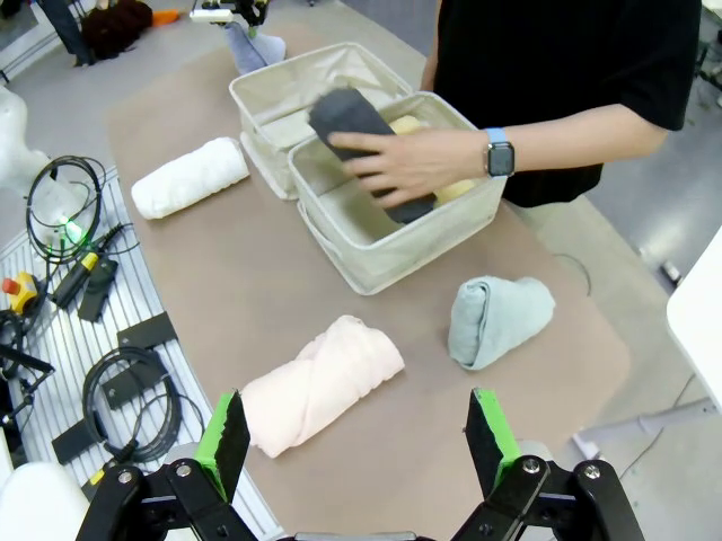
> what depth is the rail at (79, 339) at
About 75.7 centimetres from the camera.
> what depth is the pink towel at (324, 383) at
About 50.2 centimetres from the camera.
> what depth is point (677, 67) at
About 37.7 centimetres from the camera.
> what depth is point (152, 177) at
About 64.7 centimetres from the camera.
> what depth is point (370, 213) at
About 69.1 centimetres from the camera.
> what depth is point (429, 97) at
About 63.7 centimetres from the camera.
